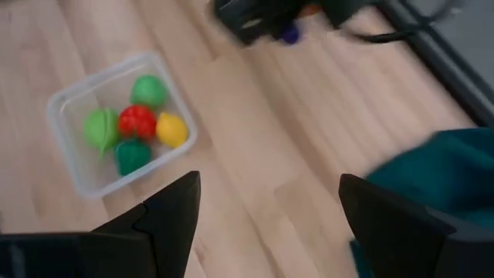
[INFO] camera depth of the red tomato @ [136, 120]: 13.8 inches
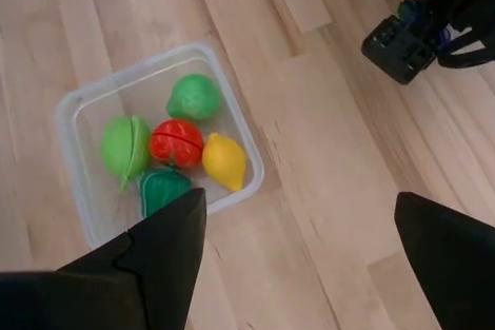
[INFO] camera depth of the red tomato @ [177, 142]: 13.0 inches
